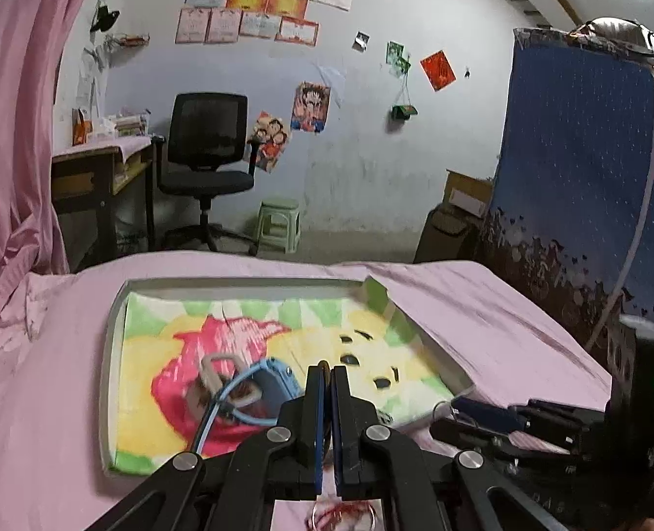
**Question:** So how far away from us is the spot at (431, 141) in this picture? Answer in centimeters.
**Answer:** The spot at (431, 141) sits about 241.4 centimeters away.

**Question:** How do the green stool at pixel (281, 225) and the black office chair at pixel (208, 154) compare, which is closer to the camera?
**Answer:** The black office chair is closer.

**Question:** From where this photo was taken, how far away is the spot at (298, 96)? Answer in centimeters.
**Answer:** The depth is 184.5 centimeters.

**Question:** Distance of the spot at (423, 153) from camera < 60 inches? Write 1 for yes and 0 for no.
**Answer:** 0

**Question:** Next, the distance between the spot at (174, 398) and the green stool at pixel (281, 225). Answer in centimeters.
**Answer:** Close to 174.1 centimeters.

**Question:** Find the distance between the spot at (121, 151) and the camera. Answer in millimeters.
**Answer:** I'd say 638 millimeters.

